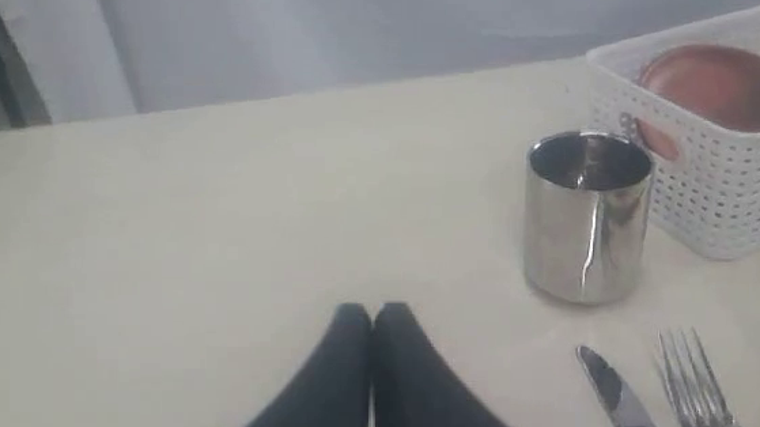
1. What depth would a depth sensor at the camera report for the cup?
34.1 cm
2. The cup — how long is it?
9.8 cm
